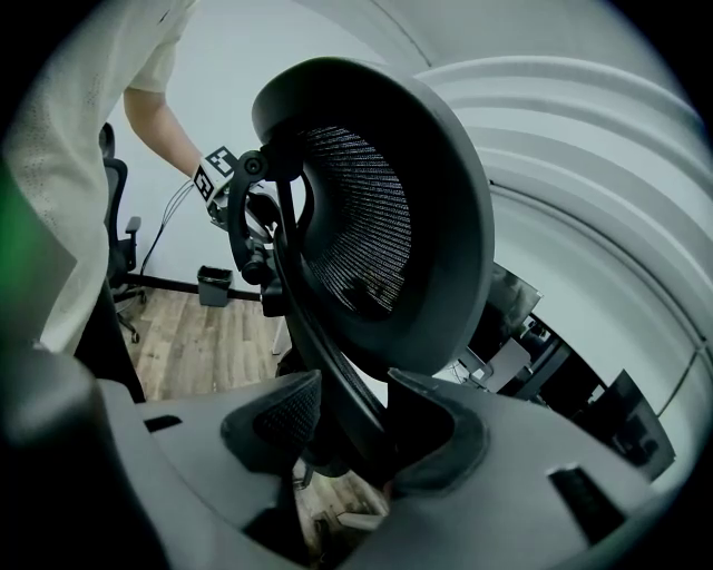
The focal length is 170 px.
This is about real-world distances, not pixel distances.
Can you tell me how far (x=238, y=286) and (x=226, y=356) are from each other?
64.9cm

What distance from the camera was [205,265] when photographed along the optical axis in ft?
3.587

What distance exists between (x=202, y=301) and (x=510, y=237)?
2.265m

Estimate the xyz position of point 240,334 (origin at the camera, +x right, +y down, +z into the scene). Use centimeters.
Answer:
(-89.4, 37.2, 110.5)

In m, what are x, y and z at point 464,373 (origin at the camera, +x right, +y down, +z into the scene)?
(0.465, 0.381, 0.608)

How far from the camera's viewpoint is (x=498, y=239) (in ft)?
2.843

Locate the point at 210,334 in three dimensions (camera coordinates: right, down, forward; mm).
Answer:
(-1051, 348, 948)

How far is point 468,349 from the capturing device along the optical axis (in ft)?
1.986

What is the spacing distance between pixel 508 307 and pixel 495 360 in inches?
8.71

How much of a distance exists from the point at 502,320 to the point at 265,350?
1439 millimetres

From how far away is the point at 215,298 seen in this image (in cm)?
112.5

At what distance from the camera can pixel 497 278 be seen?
0.563m

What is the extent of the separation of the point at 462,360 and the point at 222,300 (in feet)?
5.545

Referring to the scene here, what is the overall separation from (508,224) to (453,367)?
0.950 metres

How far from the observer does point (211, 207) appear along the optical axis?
238mm

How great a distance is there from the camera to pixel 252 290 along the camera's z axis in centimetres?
139.6

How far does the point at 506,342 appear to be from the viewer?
0.507 meters

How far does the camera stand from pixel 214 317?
1.073 m
